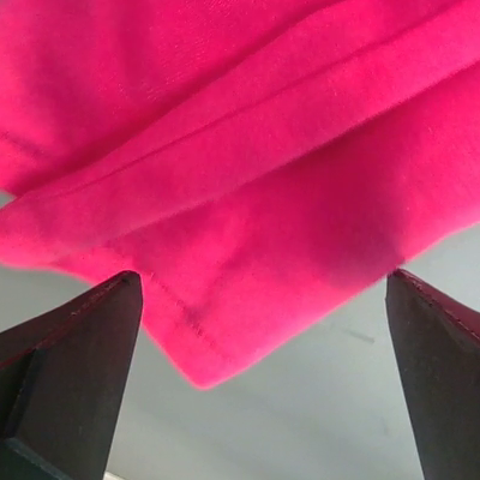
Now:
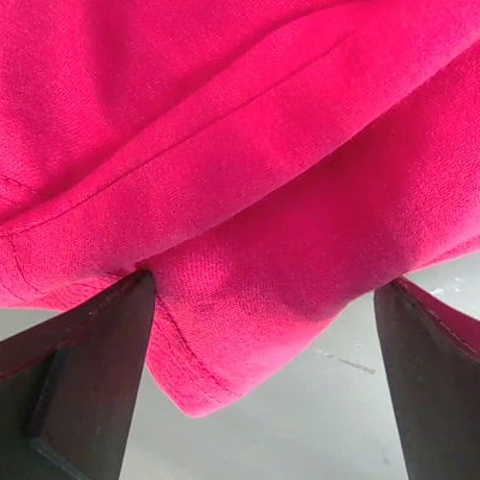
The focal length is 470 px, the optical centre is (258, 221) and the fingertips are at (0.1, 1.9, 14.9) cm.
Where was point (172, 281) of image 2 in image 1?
[182, 256]
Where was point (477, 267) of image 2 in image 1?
[468, 238]
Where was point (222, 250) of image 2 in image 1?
[234, 220]
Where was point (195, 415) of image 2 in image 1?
[203, 387]
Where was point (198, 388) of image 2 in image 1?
[206, 363]
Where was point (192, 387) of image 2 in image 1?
[200, 362]
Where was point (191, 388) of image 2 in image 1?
[199, 363]
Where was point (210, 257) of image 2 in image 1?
[222, 228]
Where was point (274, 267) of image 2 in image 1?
[284, 238]
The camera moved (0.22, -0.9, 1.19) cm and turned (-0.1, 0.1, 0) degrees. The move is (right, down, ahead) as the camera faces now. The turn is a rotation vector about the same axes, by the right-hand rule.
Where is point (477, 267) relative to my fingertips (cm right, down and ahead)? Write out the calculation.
Same point in image 1: (468, 238)
Lens distortion: small
Corrected for the turn = (468, 238) rotated by (0.1, -0.1, 0) degrees = (467, 237)
Disparity in y = 237 − 267 = -30 px
Pixels from centre = 237 − 221 = 16 px
Depth = (focal length × move down − pixels from centre × move ahead) / disparity = (470 × (-0.9) − 16 × 1.19) / (-30) = (-423 − 19.04) / (-30) = -442.04 / (-30) = 14.7 cm
Right of the camera = (x − centre x) × depth / focal length = (477 − 258) × 14.7 / 470 = 6.8 cm
Down from the camera = (y − centre y) × depth / focal length = (267 − 221) × 14.7 / 470 = 1.4 cm
From the fingertips = (right, down, depth) − fingertips = (6.8, 1.4, 14.7) − (0.1, 1.9, 14.9) = (6.7, -0.5, -0.2) cm
Between the fingers? no
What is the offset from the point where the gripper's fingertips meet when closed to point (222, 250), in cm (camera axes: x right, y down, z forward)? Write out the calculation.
Same point in image 1: (234, 220)
Lens distortion: small
Corrected for the turn = (234, 220) rotated by (0.1, -0.1, 0) degrees = (233, 219)
Disparity in y = 219 − 250 = -31 px
Pixels from centre = 219 − 221 = -2 px
Depth = (focal length × move down − pixels from centre × move ahead) / disparity = (470 × (-0.9) − (-2) × 1.19) / (-31) = (-423 − (-2.38)) / (-31) = -420.62 / (-31) = 13.6 cm
Right of the camera = (x − centre x) × depth / focal length = (222 − 258) × 13.6 / 470 = -1.0 cm
Down from the camera = (y − centre y) × depth / focal length = (250 − 221) × 13.6 / 470 = 0.8 cm
From the fingertips = (right, down, depth) − fingertips = (-1.0, 0.8, 13.6) − (0.1, 1.9, 14.9) = (-1.1, -1.1, -1.3) cm
Between the fingers? maybe
